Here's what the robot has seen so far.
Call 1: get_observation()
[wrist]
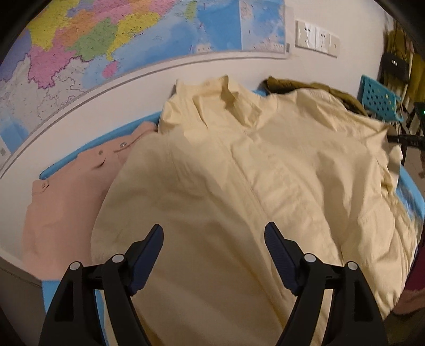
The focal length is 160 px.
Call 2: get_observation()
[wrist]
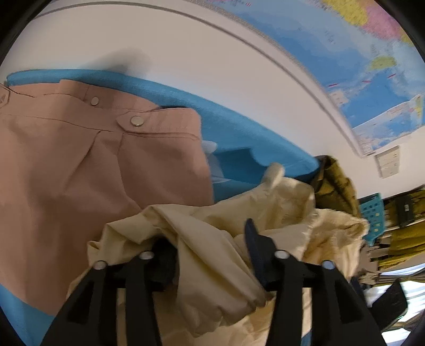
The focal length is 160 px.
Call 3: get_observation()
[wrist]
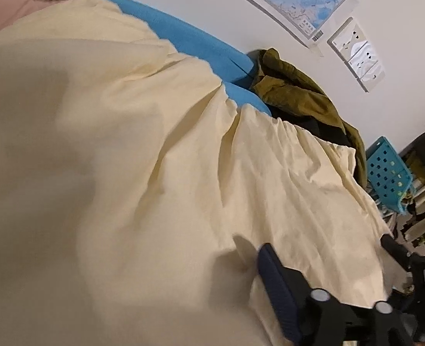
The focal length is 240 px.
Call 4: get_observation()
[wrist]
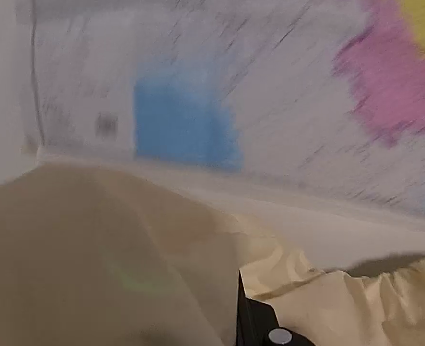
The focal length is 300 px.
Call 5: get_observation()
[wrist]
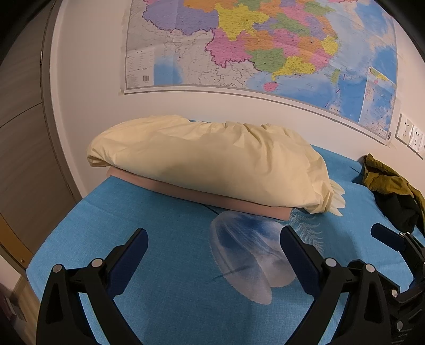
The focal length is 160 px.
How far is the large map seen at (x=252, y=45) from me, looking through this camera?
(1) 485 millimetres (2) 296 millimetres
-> 2
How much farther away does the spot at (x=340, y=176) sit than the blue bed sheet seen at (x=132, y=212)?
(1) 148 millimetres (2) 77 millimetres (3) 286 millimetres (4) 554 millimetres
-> 1
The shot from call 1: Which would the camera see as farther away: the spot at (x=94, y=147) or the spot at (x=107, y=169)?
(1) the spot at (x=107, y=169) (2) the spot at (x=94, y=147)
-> 2
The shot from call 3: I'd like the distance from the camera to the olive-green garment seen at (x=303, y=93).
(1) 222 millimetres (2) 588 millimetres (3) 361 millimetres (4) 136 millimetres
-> 3
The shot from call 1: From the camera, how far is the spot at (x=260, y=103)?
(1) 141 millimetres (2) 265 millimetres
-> 2
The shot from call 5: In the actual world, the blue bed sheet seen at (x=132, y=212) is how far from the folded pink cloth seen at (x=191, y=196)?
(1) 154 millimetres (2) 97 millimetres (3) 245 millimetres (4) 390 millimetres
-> 2
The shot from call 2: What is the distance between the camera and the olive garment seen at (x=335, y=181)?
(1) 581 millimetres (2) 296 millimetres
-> 2
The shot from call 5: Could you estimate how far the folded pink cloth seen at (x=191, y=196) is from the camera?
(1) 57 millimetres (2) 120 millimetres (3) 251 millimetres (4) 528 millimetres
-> 3
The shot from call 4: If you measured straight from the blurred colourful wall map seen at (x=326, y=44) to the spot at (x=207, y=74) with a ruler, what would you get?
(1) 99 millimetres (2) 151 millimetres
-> 1
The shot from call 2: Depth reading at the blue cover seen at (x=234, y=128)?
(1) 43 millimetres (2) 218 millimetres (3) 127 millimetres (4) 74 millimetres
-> 2
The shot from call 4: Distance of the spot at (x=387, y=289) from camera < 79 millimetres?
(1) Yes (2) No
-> 2
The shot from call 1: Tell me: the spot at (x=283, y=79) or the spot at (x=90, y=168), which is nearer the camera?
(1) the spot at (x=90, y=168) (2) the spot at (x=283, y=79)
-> 1
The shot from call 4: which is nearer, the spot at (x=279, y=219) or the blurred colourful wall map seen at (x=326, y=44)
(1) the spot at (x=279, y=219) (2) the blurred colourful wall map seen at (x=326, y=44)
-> 2
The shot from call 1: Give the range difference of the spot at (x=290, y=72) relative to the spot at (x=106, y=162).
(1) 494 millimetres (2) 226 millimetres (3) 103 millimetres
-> 3
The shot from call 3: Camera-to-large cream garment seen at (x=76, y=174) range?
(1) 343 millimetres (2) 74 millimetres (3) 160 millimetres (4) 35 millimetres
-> 2
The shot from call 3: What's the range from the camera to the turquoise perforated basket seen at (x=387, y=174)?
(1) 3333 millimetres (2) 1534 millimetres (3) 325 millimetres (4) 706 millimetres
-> 4
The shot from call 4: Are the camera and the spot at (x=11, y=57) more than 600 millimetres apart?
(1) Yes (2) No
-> 2
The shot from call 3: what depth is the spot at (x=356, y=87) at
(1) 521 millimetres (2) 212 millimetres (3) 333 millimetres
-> 1
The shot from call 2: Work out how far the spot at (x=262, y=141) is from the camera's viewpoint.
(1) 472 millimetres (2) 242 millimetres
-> 2
